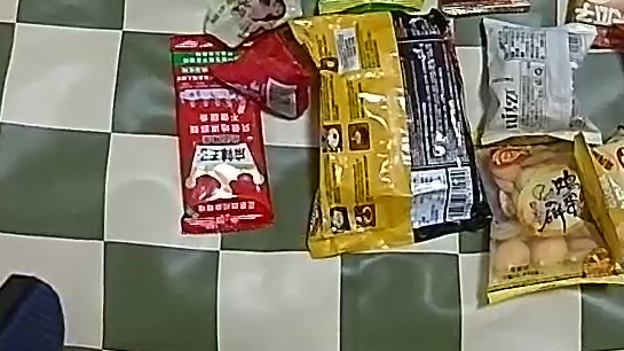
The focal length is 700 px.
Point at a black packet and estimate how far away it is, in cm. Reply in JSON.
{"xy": [439, 139], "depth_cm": 42.5}
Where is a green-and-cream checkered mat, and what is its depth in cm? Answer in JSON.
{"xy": [4, 7], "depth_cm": 43.5}
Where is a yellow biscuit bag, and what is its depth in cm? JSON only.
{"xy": [547, 225], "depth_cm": 40.8}
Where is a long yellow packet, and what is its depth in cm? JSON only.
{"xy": [361, 139], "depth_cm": 41.9}
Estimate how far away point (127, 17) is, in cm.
44.2
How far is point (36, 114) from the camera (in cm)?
42.0
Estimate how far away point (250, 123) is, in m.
0.429
